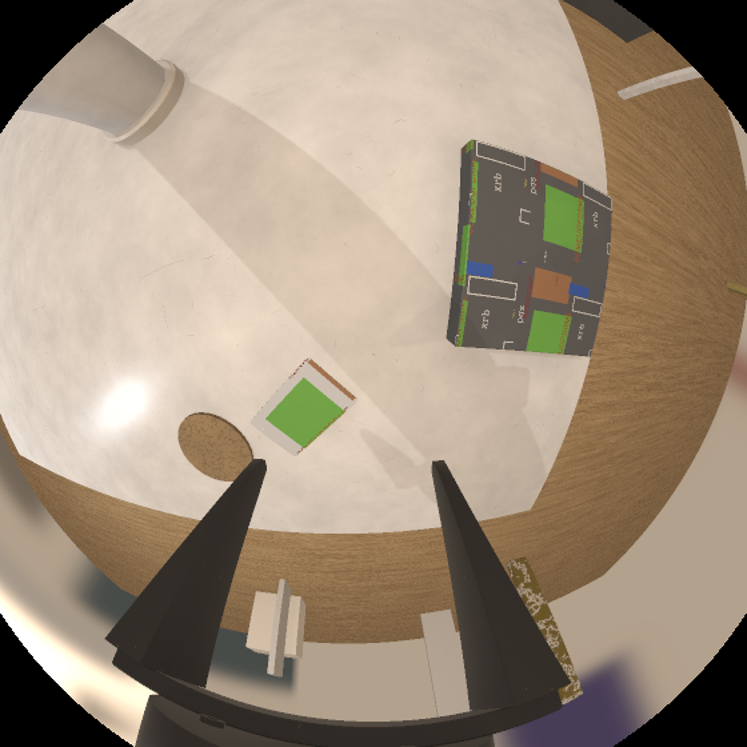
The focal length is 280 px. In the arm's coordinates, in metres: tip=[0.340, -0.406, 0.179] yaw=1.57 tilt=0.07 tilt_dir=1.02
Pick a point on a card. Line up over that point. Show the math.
Card: pixel (303, 408)
Spot straight below the gripper: (349, 372)
Gap right in the picture ≈ -0.041 m
Gap up in the picture ≈ -0.031 m
Picture right, in the arm's axes = (cos(yaw), sin(yaw)) = (cos(1.57), sin(1.57)) = (0.001, 1.000)
Picture up, in the arm's axes = (-sin(yaw), cos(yaw)) = (-1.000, 0.001)
Move = gap right * picture right + gap up * picture up = -0.041 * (0.001, 1.000) + (-0.031) * (-1.000, 0.001) = (0.031, -0.041) m
Goal = tip + move = (0.340, -0.406) + (0.031, -0.041) = (0.371, -0.447) m
Distance to move = sqrt(0.031^2 + (-0.041)^2) = 0.051 m
Lined up before the move (within 0.02 m)? 0.051 >= 0.02, so no
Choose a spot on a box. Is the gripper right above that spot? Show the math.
Box: pixel (527, 255)
Spot straight below the gripper: (349, 372)
Gap right in the picture ≈ 0.128 m
Gap up in the picture ≈ 0.095 m
Picture right, in the arm's axes = (cos(yaw), sin(yaw)) = (cos(1.57), sin(1.57)) = (0.001, 1.000)
Picture up, in the arm's axes = (-sin(yaw), cos(yaw)) = (-1.000, 0.001)
Move = gap right * picture right + gap up * picture up = 0.128 * (0.001, 1.000) + 0.095 * (-1.000, 0.001) = (-0.095, 0.128) m
Goal = tip + move = (0.340, -0.406) + (-0.095, 0.128) = (0.245, -0.278) m
Distance to move = sqrt((-0.095)^2 + 0.128^2) = 0.159 m
Lined up (within 0.02 m)? 0.159 >= 0.02, so no
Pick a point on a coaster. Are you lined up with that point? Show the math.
Coaster: pixel (214, 446)
Spot straight below the gripper: (349, 372)
Gap right in the picture ≈ -0.139 m
Gap up in the picture ≈ -0.071 m
Picture right, in the arm's axes = (cos(yaw), sin(yaw)) = (cos(1.57), sin(1.57)) = (0.001, 1.000)
Picture up, in the arm's axes = (-sin(yaw), cos(yaw)) = (-1.000, 0.001)
Move = gap right * picture right + gap up * picture up = -0.139 * (0.001, 1.000) + (-0.071) * (-1.000, 0.001) = (0.071, -0.139) m
Goal = tip + move = (0.340, -0.406) + (0.071, -0.139) = (0.411, -0.545) m
Distance to move = sqrt(0.071^2 + (-0.139)^2) = 0.156 m
Lined up (within 0.02 m)? 0.156 >= 0.02, so no
